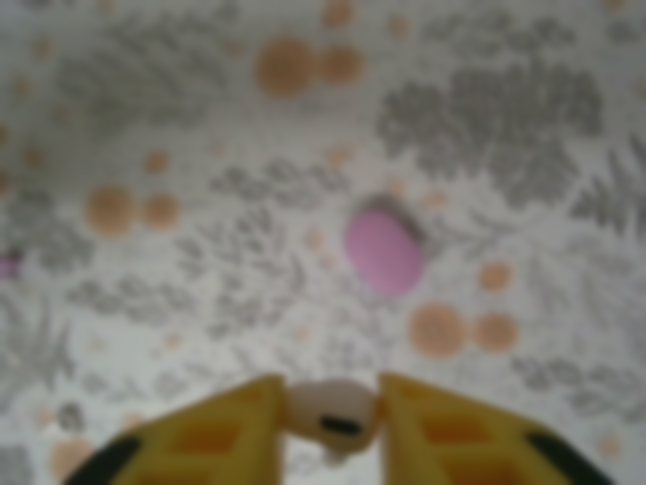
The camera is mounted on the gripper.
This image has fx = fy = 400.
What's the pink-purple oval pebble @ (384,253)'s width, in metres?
0.041

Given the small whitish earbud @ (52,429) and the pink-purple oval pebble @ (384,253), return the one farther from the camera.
small whitish earbud

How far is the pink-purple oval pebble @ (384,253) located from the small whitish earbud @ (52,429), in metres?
0.289

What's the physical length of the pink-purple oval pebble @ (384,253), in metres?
0.060

